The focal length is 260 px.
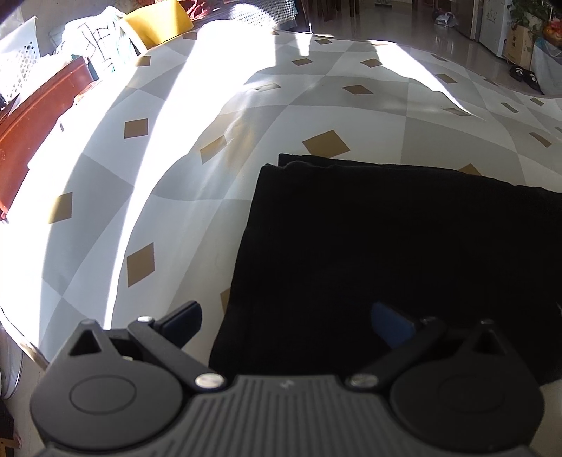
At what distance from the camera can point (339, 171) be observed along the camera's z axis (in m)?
0.23

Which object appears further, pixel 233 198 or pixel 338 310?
pixel 233 198

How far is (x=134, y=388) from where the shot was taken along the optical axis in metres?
0.05

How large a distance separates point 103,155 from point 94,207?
0.10 meters

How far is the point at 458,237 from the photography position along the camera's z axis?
171 millimetres

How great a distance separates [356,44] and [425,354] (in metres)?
0.79

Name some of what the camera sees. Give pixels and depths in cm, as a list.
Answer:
- folded black garment [397, 253]: 17.6 cm

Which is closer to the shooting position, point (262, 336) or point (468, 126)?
point (262, 336)

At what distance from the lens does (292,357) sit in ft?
0.49

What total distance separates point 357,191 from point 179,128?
13.17 inches

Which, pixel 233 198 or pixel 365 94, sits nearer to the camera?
pixel 233 198

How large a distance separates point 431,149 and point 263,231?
8.39 inches

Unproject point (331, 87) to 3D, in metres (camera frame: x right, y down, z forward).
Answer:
(0.077, -0.268, 0.390)

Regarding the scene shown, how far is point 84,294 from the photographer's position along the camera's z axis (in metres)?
0.25

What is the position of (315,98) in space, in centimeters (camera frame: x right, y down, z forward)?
(4.4, -21.8, 35.4)

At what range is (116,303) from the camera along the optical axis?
0.25 m

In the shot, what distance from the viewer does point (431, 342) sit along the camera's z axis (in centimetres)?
7.4

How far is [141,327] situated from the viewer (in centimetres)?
8.3
